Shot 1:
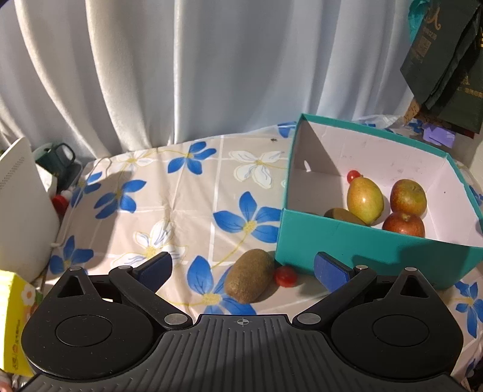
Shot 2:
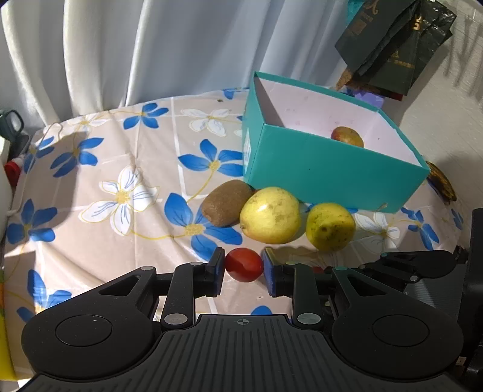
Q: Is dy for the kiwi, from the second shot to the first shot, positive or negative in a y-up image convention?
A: negative
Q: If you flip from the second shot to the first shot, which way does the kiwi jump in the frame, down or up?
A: down
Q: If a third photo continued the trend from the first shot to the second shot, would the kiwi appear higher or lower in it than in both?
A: higher
